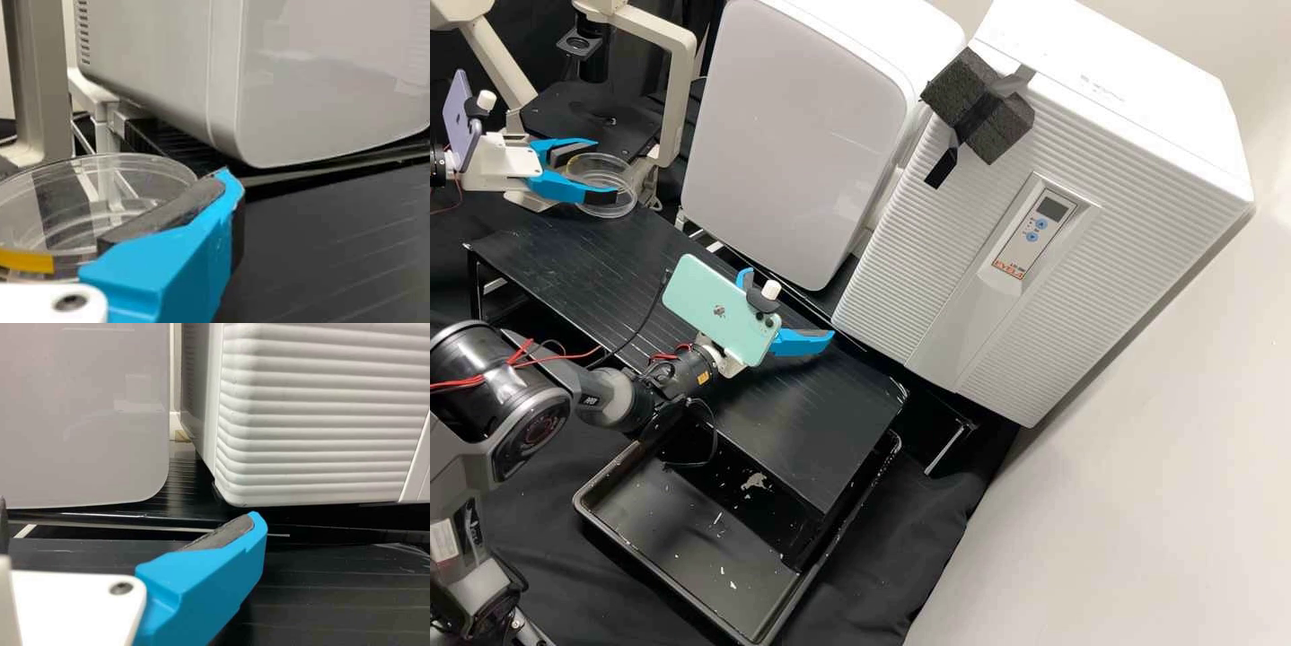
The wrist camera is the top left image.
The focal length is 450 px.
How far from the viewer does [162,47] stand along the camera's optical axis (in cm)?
35.2

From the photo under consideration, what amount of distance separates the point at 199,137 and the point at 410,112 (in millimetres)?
206

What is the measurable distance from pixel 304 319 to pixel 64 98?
0.21m

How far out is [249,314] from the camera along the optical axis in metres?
0.19

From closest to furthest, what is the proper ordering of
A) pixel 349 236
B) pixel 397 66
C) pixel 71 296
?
pixel 71 296 → pixel 349 236 → pixel 397 66

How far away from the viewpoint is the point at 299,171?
365 millimetres

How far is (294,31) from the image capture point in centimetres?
29.2

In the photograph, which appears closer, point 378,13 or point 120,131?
point 378,13

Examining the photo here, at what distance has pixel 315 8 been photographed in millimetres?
295

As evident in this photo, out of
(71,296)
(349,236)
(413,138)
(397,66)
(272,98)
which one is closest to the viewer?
(71,296)

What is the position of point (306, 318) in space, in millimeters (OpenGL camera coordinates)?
(38, -64, -187)

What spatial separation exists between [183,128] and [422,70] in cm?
22.4

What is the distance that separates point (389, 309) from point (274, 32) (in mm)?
174

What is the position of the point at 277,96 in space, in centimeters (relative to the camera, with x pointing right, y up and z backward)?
(4.3, 4.5, -30.3)

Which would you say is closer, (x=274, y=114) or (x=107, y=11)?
(x=274, y=114)

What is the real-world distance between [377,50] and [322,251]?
190 millimetres

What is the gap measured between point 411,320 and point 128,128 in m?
0.35

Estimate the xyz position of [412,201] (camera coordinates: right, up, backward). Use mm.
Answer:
(131, -27, -300)

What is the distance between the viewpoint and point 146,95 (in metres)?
0.40

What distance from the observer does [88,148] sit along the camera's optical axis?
0.69m

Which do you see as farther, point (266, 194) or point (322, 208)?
point (266, 194)

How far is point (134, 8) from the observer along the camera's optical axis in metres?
0.38

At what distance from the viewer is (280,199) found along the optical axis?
0.30 metres
